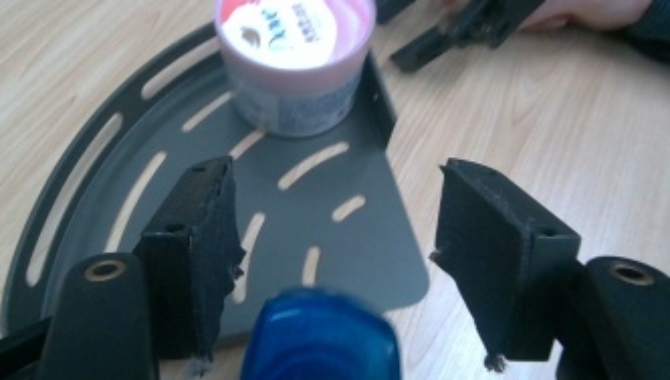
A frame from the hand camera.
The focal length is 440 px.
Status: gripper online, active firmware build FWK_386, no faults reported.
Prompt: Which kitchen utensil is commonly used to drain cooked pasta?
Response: A colander

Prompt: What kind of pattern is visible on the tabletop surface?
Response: Wood grain

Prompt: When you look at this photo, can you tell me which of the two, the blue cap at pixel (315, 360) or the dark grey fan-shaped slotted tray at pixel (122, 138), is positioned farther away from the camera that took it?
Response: the dark grey fan-shaped slotted tray

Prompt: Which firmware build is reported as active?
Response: FWK_386

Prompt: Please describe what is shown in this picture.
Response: A dark grey slotted tray holding a pink tub rests on a light wooden surface, with black gripper jaws and a blurry blue object in the foreground and part of a hand at the top right.

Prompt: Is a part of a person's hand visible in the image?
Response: Yes, part of a hand is visible at the top right.

